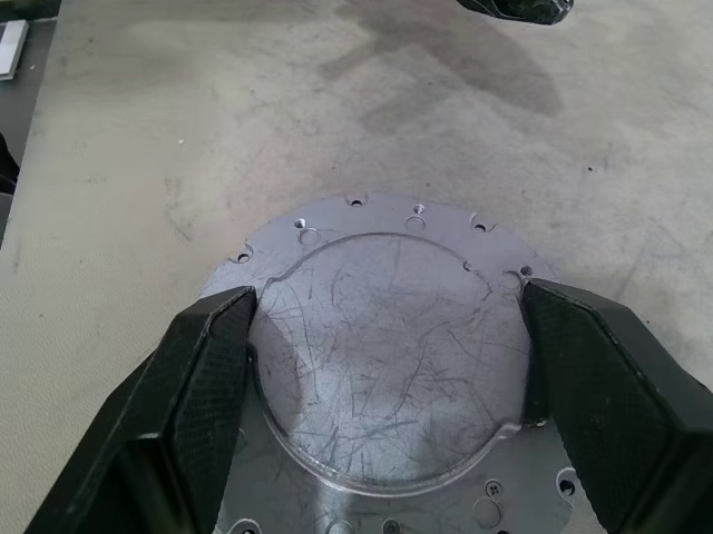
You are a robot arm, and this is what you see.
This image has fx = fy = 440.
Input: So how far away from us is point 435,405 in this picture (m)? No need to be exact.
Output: 0.09
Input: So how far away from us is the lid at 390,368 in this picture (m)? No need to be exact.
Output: 0.09
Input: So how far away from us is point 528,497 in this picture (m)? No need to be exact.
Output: 0.08
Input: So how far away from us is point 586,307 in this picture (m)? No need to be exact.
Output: 0.07
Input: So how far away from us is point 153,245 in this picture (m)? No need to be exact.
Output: 0.13
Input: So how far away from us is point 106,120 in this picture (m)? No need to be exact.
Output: 0.16
